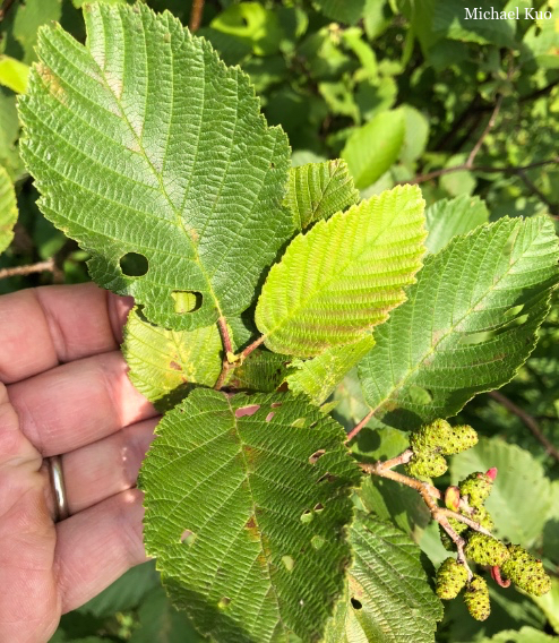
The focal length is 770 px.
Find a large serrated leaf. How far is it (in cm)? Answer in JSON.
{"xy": [156, 162], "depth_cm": 20.9}
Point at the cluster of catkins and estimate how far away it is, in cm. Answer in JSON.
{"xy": [474, 511], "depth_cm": 22.0}
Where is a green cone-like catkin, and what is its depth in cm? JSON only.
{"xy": [526, 571], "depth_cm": 21.2}
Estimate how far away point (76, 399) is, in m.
0.293
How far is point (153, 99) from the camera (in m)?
0.207
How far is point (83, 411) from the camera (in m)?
0.294
